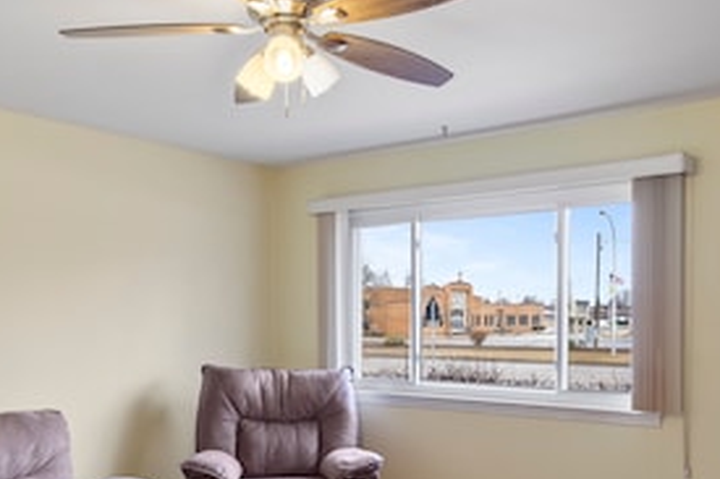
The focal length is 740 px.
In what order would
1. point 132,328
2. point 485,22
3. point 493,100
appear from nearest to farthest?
point 485,22
point 493,100
point 132,328

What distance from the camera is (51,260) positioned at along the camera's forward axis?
3.91m

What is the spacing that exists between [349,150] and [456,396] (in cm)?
163

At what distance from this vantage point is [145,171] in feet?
14.4

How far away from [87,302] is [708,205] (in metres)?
3.19

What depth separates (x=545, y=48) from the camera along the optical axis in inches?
113

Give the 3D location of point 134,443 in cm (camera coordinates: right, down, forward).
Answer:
(-129, 119, 417)

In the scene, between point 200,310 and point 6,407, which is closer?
point 6,407

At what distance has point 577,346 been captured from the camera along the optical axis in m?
3.89

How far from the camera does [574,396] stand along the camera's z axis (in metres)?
3.84

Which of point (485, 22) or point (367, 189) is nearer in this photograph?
point (485, 22)

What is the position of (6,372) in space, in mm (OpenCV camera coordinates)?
(-1747, 679, 3672)

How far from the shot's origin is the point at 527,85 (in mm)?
3313

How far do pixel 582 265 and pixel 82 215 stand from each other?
8.83ft

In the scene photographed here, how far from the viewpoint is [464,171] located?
4249 mm

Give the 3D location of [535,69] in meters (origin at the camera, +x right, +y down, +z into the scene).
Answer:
(0.72, -0.68, 3.11)

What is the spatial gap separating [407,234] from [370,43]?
8.07 ft

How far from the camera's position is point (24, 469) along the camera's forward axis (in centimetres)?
335

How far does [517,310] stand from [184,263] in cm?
201

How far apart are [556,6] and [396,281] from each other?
2.43m

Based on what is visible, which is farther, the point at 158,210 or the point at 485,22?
the point at 158,210

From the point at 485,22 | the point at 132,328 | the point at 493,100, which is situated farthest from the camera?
the point at 132,328

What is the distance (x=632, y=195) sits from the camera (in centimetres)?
365
